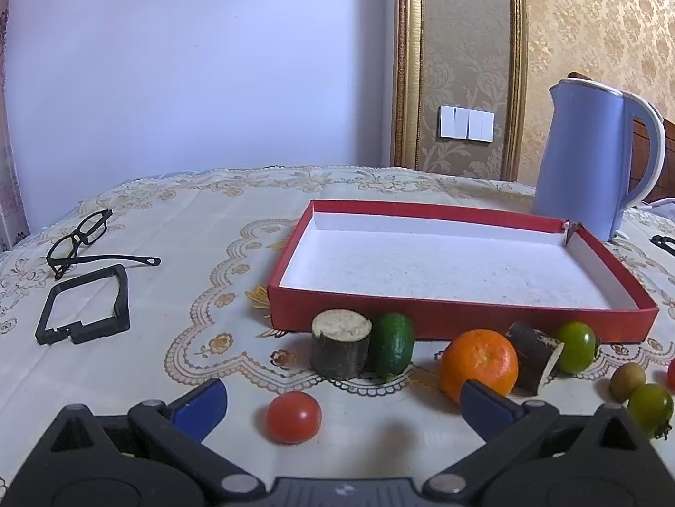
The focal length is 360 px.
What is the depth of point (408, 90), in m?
0.78
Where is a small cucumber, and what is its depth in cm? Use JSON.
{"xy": [390, 344], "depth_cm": 19.8}
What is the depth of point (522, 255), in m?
0.34
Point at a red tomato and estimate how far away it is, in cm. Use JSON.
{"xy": [293, 417], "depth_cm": 15.6}
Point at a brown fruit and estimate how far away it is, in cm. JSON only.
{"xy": [628, 381], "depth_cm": 16.8}
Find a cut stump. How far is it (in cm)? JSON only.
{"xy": [342, 344], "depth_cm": 18.6}
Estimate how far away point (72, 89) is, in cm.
66.7
